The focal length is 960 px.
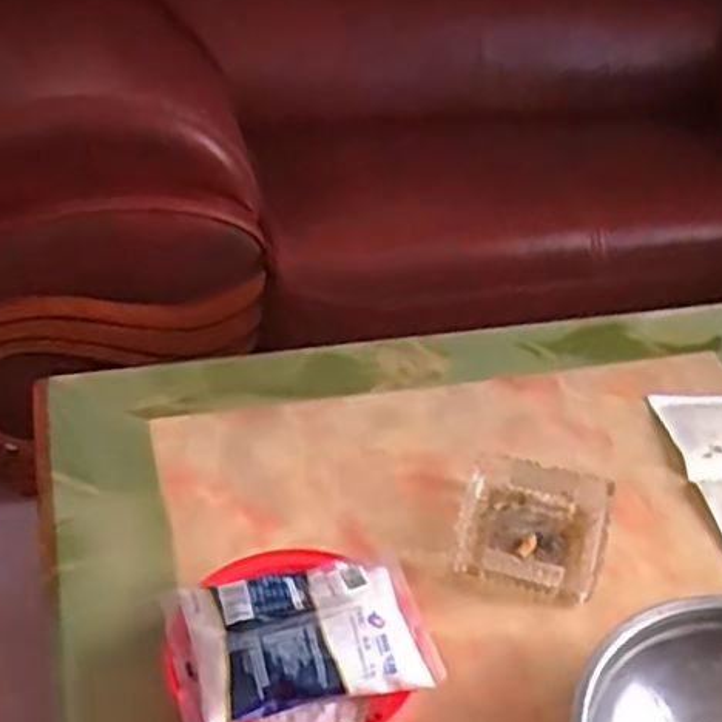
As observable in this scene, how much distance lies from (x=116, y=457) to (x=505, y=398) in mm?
380

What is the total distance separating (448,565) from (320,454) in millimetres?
174

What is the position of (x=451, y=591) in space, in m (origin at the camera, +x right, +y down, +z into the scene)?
(0.072, 0.184, 0.746)

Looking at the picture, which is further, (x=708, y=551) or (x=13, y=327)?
(x=13, y=327)

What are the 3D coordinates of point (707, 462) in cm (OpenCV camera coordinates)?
(32.4, 9.4, 87.9)

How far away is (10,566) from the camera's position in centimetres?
137.9

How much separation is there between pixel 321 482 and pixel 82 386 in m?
0.273

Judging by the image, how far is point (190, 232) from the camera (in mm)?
1326

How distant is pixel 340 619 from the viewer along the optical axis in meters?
0.621

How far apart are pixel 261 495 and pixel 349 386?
0.179m

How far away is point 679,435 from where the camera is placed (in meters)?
0.906

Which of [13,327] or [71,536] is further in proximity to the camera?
[13,327]

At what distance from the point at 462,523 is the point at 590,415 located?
0.222 m

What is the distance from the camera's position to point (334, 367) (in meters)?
0.980

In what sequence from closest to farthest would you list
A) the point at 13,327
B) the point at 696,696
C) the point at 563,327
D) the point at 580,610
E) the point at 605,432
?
the point at 696,696, the point at 580,610, the point at 605,432, the point at 563,327, the point at 13,327

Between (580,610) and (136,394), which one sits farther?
(136,394)

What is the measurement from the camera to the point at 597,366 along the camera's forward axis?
1017mm

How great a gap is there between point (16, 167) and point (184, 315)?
0.280 meters

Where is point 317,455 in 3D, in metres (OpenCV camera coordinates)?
(-0.040, 0.087, 0.873)

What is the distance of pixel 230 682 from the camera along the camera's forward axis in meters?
0.587

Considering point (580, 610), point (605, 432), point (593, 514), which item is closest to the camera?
point (580, 610)

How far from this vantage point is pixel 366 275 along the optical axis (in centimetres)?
143.5

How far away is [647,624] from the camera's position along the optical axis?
25.60 inches
